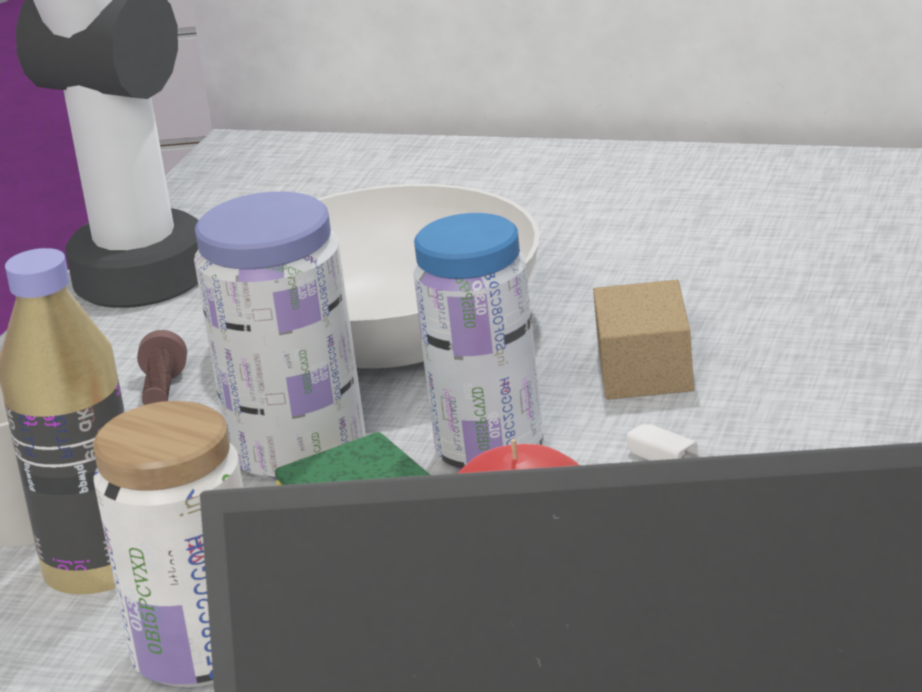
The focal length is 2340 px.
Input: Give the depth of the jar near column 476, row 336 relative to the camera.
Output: 1.26 m
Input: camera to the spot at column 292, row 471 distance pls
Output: 1.28 m
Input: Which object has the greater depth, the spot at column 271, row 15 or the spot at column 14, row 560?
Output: the spot at column 271, row 15
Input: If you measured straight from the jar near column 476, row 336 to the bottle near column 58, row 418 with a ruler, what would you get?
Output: 0.23 m
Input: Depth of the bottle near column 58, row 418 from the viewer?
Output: 1.19 m
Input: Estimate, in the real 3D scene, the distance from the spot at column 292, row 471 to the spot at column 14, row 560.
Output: 0.16 m
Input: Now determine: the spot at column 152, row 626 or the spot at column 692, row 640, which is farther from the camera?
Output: the spot at column 152, row 626
